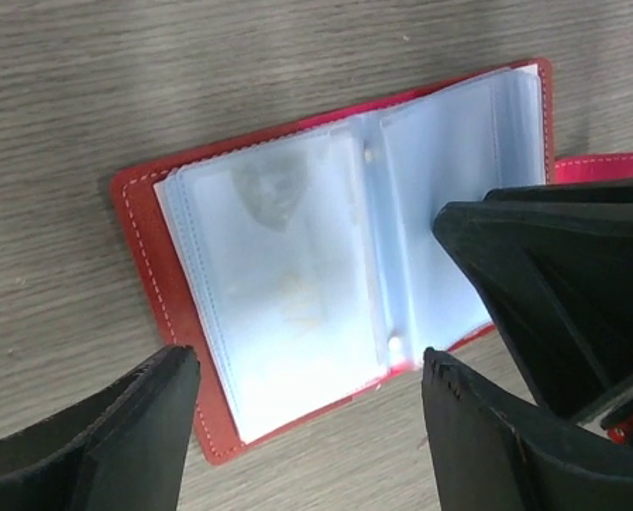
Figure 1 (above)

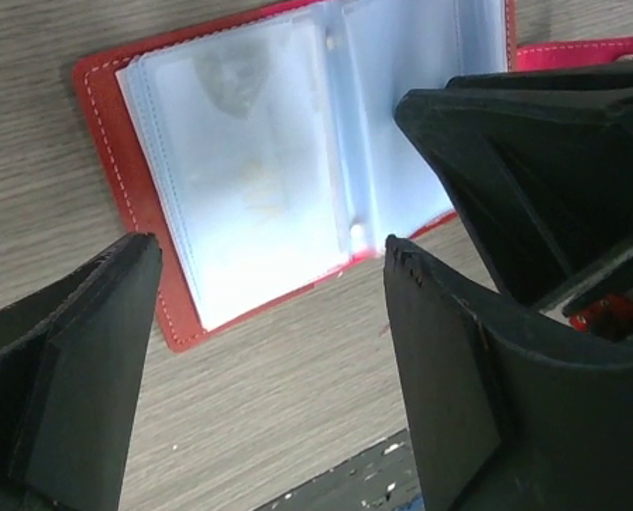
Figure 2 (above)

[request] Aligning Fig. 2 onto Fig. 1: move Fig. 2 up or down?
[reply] down
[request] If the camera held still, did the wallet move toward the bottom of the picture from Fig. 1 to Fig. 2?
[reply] no
